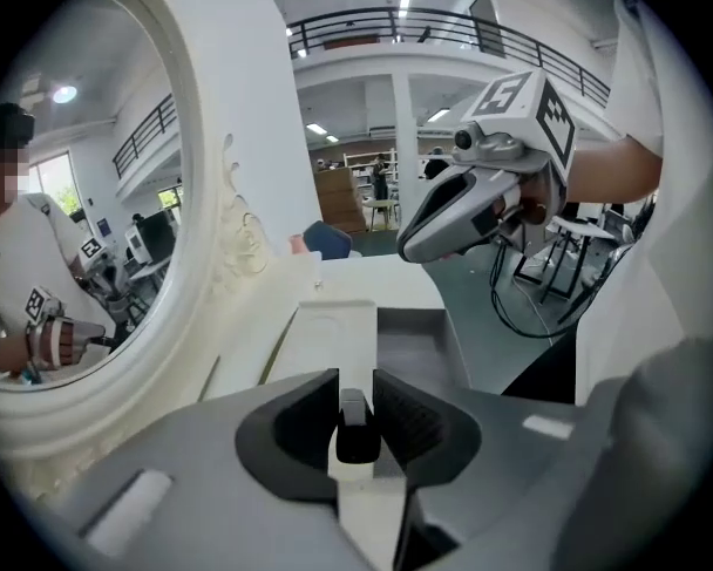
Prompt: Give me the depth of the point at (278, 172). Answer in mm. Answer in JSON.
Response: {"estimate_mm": 495}

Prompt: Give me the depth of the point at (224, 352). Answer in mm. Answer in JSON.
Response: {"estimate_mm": 225}

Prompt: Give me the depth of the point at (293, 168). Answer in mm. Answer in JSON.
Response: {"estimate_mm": 632}

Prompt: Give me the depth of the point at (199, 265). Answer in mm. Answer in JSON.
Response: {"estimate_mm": 219}

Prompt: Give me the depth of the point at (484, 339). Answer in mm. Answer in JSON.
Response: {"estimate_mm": 1175}

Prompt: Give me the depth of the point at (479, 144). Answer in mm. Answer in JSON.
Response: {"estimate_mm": 105}

